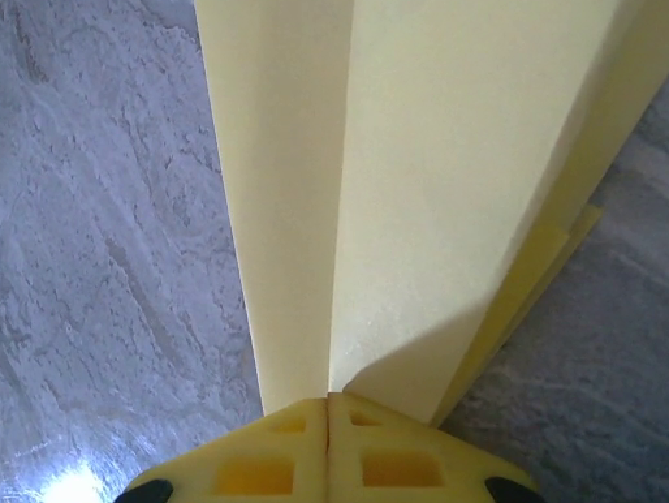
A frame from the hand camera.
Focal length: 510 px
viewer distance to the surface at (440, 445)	7.3 cm
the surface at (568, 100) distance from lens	6.9 cm
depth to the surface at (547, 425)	7.6 cm
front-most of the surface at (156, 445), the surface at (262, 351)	the surface at (262, 351)
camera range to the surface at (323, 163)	9.6 cm
